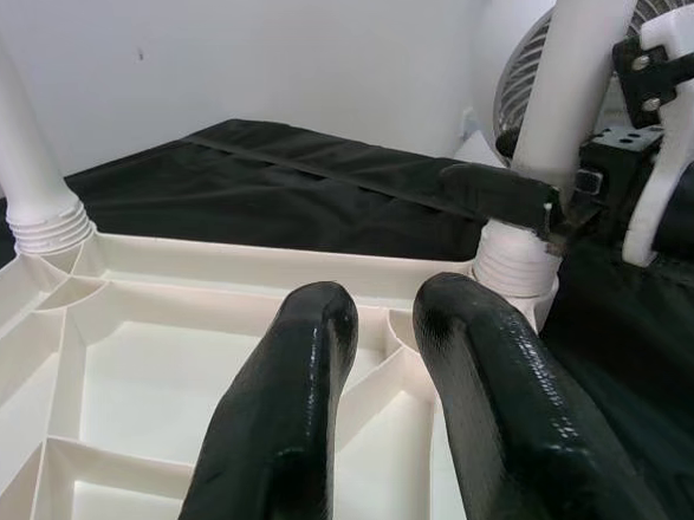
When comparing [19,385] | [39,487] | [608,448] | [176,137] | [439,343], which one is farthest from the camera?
[176,137]

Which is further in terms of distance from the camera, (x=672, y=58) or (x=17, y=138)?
(x=17, y=138)

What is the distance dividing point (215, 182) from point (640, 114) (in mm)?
424

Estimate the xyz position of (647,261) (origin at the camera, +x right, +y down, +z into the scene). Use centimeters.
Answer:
(13.8, 0.1, 22.0)

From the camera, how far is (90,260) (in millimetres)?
318

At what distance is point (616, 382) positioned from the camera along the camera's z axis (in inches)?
11.58

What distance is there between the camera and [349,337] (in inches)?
3.41

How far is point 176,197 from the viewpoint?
49.4 cm

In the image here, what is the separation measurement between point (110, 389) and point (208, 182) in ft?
1.039

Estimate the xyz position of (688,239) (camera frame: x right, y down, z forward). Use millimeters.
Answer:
(146, -9, 203)

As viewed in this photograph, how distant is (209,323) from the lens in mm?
291

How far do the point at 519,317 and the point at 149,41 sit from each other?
0.623 m

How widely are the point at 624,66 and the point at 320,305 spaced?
20.1 cm

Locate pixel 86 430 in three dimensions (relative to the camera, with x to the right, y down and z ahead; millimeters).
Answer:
(-128, 84, 228)

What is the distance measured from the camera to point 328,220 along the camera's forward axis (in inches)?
17.75

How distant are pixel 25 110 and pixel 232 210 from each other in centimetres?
20.5

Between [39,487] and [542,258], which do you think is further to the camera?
[542,258]

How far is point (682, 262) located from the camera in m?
0.212

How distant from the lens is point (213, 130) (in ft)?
2.185

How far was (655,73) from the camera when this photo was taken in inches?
7.78

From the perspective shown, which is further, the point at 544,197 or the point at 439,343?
the point at 544,197

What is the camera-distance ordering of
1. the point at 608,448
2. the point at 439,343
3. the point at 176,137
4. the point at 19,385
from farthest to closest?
the point at 176,137 → the point at 19,385 → the point at 439,343 → the point at 608,448

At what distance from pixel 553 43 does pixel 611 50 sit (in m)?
0.028
